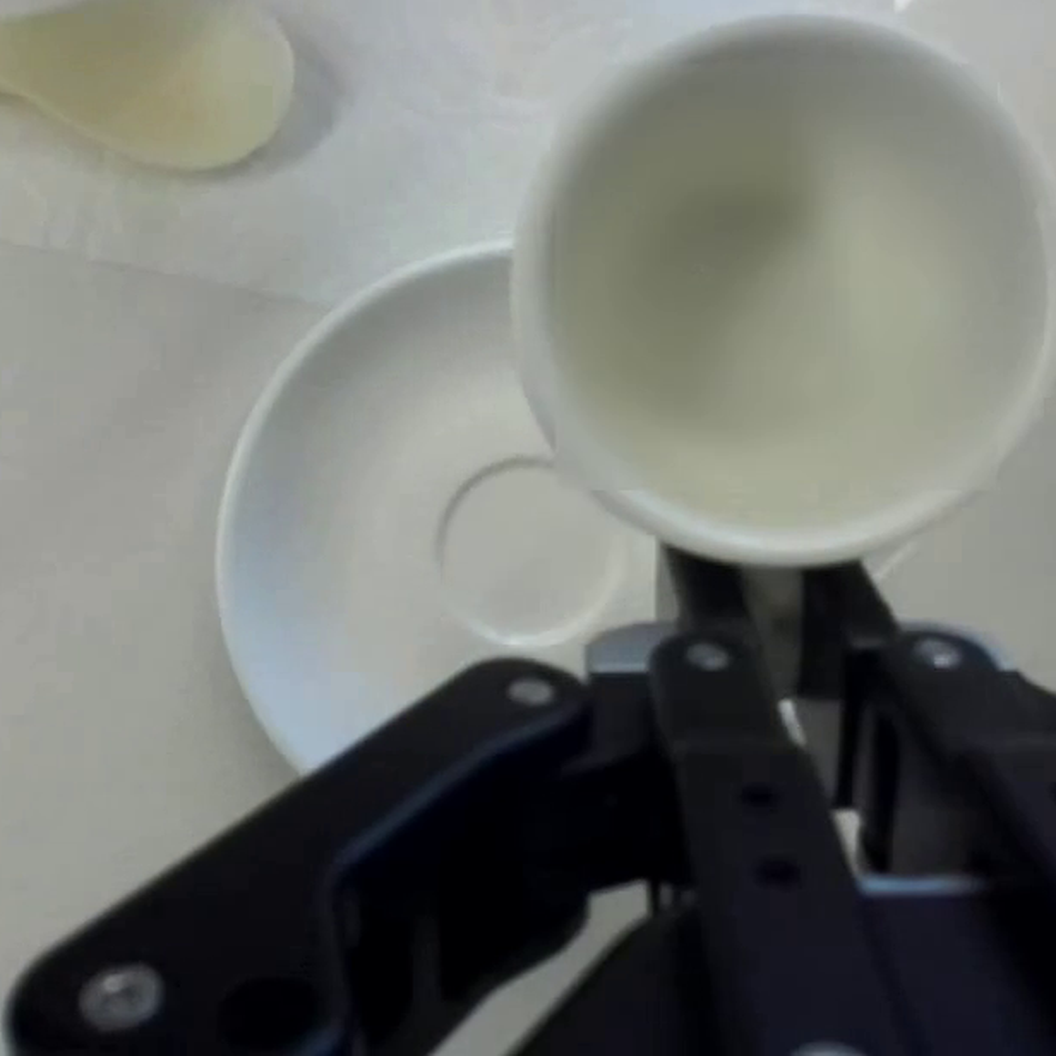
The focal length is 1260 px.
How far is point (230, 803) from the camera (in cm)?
25.5
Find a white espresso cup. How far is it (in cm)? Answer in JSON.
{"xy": [792, 295], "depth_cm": 18.1}
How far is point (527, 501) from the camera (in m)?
0.26
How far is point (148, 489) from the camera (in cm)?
25.4
